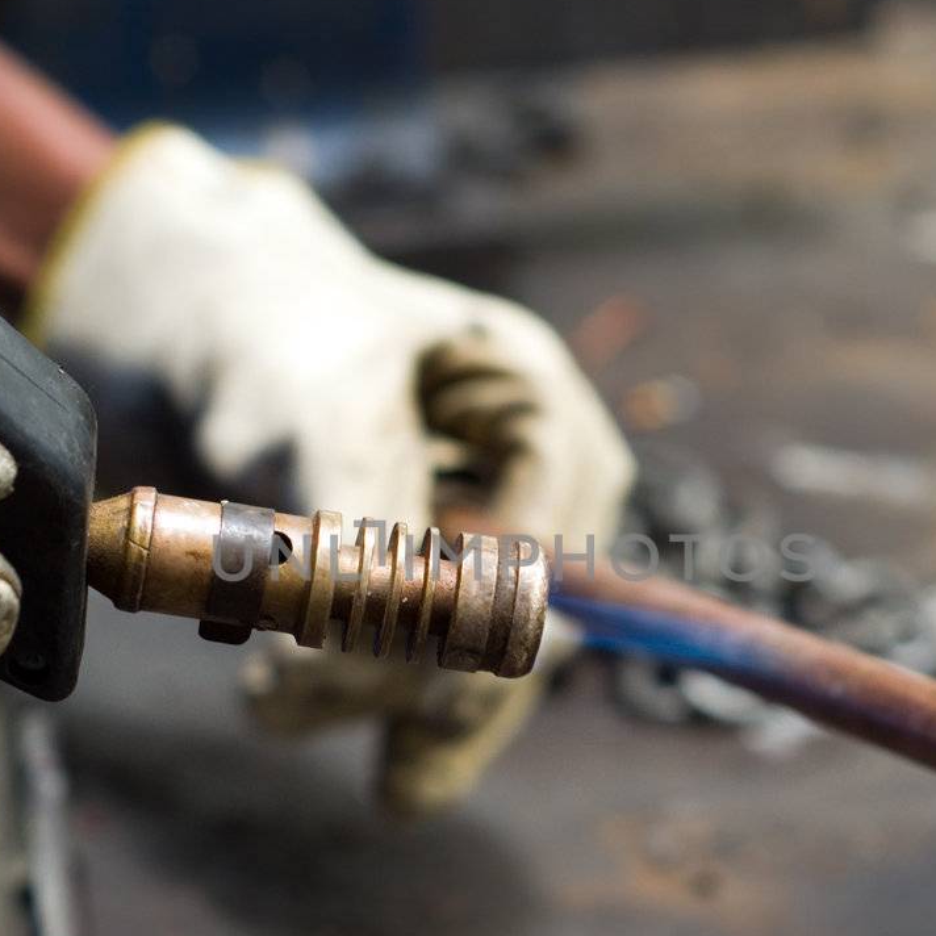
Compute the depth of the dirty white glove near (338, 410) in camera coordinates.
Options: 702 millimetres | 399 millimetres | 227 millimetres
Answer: 702 millimetres
